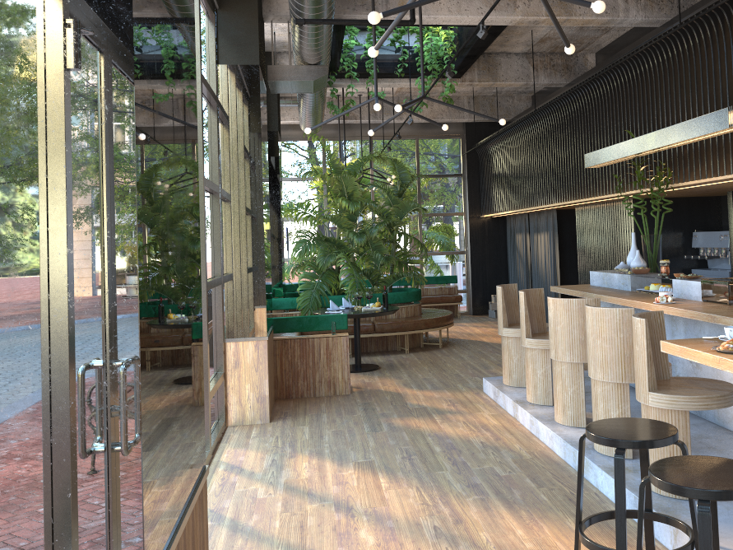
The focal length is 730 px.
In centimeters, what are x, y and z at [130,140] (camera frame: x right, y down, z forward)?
(-58, -33, 183)

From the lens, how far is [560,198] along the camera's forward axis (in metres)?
10.2

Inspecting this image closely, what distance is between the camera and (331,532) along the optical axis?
423 cm

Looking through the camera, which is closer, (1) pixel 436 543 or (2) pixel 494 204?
(1) pixel 436 543

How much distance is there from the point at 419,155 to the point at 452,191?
1044 millimetres

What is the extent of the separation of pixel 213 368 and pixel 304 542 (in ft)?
8.73

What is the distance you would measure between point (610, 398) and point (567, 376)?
0.81 meters

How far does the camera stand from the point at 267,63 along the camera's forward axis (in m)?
10.6

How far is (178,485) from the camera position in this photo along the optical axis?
2327mm

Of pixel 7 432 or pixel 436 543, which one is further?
pixel 436 543

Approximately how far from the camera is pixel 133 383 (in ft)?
6.09

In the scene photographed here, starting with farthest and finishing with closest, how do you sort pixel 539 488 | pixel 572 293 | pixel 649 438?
pixel 572 293, pixel 539 488, pixel 649 438

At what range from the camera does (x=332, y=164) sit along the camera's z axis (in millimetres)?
11597

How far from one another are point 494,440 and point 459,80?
6600mm

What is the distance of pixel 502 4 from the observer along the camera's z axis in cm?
758

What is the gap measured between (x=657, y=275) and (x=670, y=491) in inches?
166

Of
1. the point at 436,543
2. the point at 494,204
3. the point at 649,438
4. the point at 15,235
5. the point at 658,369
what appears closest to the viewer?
the point at 15,235

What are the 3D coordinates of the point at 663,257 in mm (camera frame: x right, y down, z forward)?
(3782, -216, 9044)

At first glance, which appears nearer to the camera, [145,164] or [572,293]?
[145,164]

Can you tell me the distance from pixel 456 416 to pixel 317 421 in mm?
1256

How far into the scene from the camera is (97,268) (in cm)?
184

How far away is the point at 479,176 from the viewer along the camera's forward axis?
49.2 feet

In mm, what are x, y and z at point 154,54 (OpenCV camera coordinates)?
(-595, -618, 2063)
